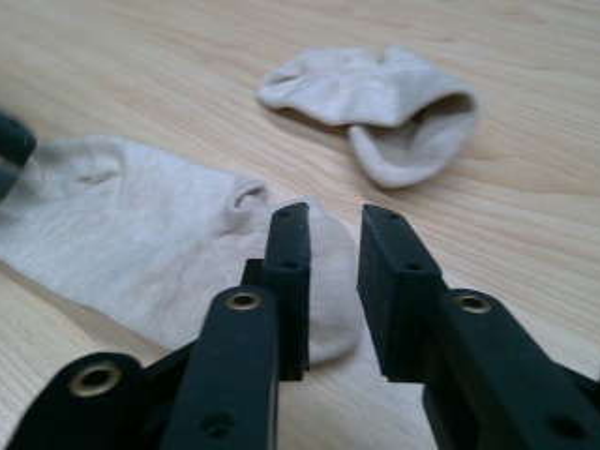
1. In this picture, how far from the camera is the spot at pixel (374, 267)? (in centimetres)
~8.7 cm
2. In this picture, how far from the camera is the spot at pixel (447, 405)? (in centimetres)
~6.5 cm
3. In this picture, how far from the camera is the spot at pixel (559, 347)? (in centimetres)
~14.4 cm
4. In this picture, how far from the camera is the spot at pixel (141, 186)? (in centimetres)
~18.5 cm
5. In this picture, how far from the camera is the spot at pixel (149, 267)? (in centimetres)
~15.7 cm
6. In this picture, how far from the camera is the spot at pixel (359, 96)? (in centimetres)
~21.0 cm
